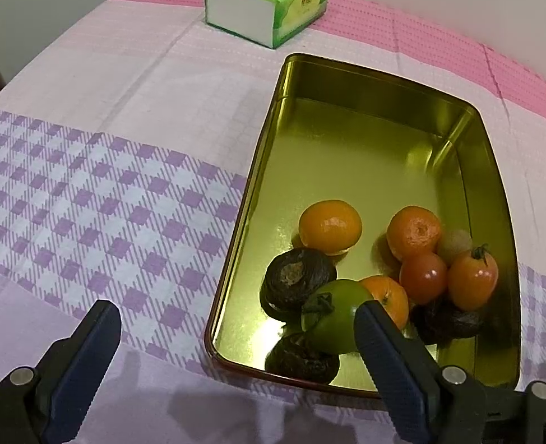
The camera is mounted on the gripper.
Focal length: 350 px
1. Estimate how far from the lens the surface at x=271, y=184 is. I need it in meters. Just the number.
0.242
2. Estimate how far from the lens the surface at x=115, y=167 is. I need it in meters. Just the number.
0.237
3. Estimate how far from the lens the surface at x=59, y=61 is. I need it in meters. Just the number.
0.303
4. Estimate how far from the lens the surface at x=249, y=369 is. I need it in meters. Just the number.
0.140
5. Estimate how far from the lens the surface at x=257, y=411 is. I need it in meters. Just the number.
0.170
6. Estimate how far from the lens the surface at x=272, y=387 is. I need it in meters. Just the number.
0.177
